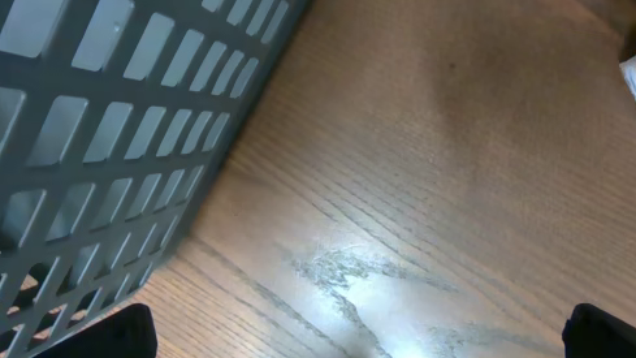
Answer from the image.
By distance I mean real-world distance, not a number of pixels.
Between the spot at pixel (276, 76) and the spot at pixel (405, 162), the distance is 10.7 cm.
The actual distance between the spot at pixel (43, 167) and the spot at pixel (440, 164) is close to 20.7 cm.
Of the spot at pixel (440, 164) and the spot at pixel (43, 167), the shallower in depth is the spot at pixel (43, 167).
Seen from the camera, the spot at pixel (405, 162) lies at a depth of 27.2 cm.
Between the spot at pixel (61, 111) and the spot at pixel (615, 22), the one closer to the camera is the spot at pixel (61, 111).
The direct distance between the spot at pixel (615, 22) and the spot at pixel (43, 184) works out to 29.6 cm.
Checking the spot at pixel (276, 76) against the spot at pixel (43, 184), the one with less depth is the spot at pixel (43, 184).
